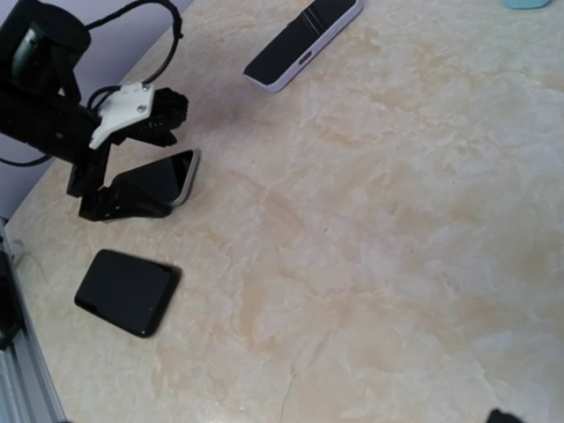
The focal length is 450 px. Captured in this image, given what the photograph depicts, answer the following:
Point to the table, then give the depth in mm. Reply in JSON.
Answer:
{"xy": [397, 220], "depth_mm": 324}

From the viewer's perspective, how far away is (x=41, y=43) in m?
0.317

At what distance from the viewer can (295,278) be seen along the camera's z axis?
1.131 ft

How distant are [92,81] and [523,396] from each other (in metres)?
0.785

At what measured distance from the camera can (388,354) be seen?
276 mm

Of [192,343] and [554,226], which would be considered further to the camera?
[192,343]

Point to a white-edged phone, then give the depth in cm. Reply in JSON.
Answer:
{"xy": [304, 40], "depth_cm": 48.4}

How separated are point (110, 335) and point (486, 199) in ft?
1.186

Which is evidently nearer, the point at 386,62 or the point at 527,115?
the point at 527,115

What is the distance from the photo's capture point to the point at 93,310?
0.445 m

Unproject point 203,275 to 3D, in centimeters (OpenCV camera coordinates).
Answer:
(-6.7, 5.7, 39.8)

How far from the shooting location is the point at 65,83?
35.1cm

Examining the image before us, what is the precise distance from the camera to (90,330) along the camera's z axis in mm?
444

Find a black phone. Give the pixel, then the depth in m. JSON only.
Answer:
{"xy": [123, 291], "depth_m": 0.433}

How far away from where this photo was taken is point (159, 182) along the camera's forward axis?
492 mm

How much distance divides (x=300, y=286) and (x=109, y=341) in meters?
0.212

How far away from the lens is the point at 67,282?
0.513 meters

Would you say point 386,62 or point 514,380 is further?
point 386,62

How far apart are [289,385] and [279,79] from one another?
31.2 centimetres

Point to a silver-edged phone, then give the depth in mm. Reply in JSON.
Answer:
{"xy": [163, 174], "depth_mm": 496}

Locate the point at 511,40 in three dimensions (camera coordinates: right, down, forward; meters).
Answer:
(0.202, -0.148, 0.348)
